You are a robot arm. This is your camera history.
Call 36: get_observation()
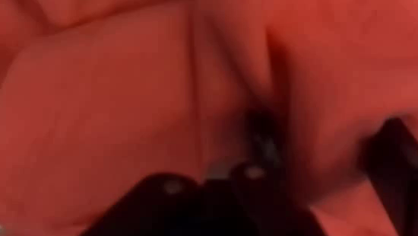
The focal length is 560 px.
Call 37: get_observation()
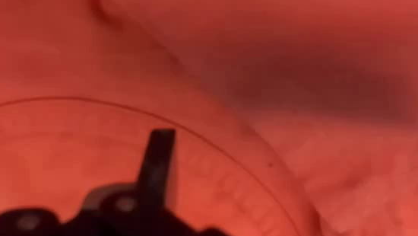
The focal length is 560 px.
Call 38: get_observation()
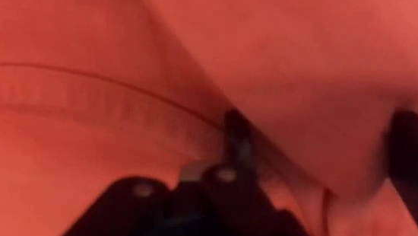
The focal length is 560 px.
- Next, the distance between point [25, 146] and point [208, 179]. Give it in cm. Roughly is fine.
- It comes to 7cm.
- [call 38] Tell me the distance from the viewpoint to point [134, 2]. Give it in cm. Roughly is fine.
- It's about 16cm away.
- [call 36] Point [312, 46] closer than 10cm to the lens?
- nope
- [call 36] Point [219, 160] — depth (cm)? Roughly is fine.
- The camera is 16cm from point [219, 160].
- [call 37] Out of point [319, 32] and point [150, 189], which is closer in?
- Point [150, 189] is closer to the camera.
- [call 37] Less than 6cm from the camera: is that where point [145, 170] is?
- nope
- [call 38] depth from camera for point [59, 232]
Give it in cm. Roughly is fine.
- Its depth is about 18cm.
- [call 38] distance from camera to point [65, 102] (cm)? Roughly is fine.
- About 16cm.
